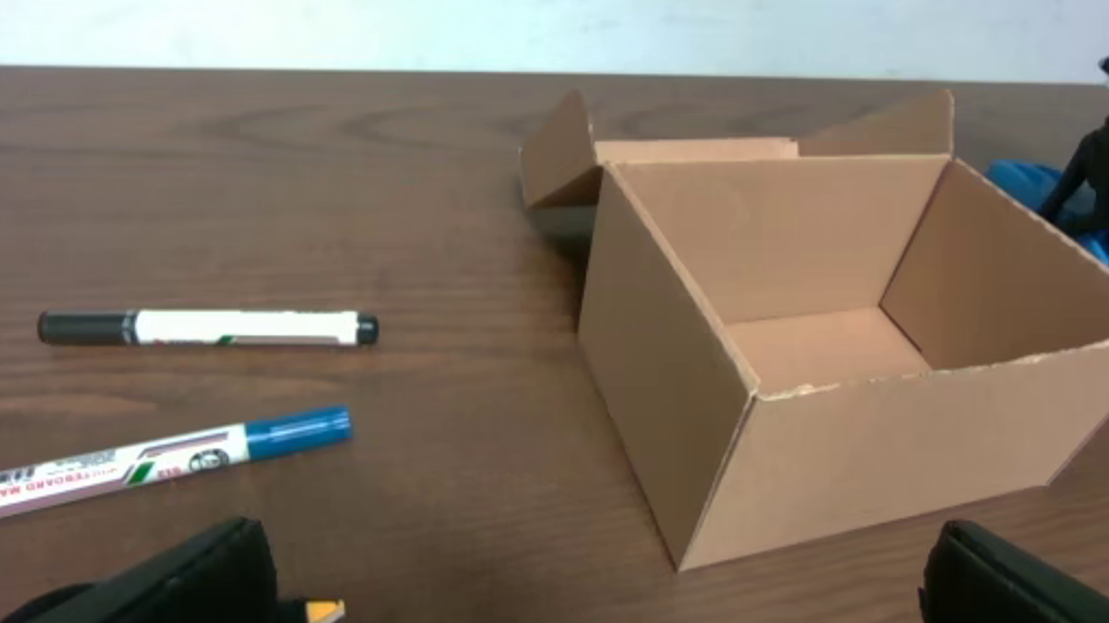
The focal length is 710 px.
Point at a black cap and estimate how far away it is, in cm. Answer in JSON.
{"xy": [62, 327], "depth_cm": 30.2}
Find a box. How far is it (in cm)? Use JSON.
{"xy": [866, 349], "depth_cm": 38.5}
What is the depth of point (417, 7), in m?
0.561
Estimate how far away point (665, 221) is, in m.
0.325
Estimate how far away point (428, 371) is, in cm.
32.8
